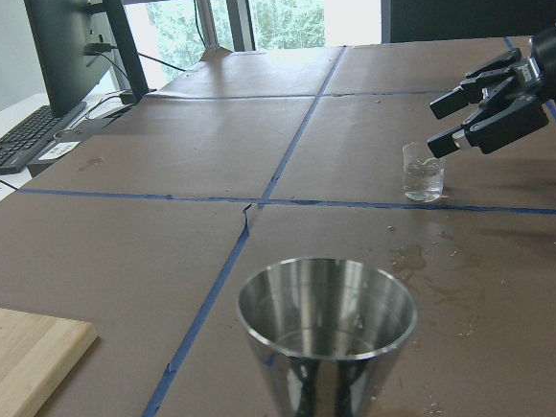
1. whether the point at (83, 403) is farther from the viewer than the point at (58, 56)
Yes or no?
no
